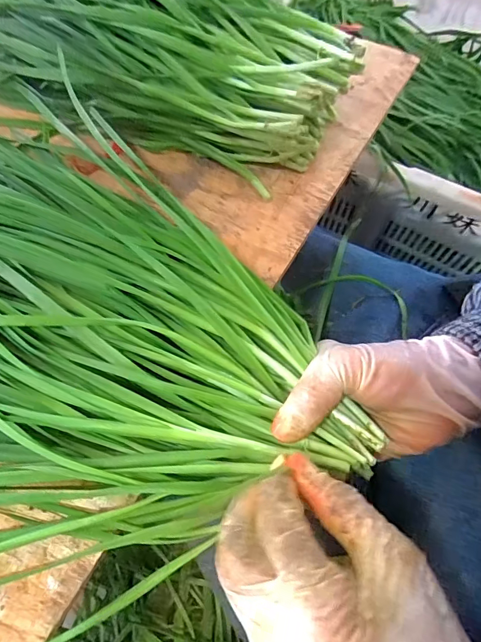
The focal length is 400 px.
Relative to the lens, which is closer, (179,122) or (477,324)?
(477,324)

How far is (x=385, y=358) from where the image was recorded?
22.3 cm

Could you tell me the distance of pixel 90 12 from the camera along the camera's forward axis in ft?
1.035

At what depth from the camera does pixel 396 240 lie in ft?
2.234

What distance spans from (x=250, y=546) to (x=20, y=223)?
0.251 m

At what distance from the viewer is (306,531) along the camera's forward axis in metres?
0.158

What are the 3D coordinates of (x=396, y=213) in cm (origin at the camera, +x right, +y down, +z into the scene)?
(22.3, -15.6, 63.5)

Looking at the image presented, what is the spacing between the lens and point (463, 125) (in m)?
0.658

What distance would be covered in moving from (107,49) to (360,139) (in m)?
0.222

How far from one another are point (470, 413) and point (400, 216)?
0.469m

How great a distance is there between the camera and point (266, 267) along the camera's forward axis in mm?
312

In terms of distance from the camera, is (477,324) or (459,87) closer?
(477,324)

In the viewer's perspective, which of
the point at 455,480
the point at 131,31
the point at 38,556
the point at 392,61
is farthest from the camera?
the point at 392,61

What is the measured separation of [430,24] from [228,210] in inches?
29.30

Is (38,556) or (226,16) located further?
(226,16)

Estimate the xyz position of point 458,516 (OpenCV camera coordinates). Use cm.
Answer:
(12.5, 11.5, 24.7)

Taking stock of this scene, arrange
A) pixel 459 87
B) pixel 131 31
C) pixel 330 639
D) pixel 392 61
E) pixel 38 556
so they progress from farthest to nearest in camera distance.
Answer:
pixel 459 87, pixel 392 61, pixel 131 31, pixel 38 556, pixel 330 639

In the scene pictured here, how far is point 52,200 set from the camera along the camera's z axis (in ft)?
0.919

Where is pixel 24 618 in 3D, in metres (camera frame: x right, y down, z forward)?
(-0.120, 0.165, 0.204)

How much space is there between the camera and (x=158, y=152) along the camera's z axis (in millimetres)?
356

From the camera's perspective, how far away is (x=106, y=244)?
10.40 inches

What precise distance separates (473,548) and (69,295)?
0.281m

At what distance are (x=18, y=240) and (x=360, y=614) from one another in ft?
0.926
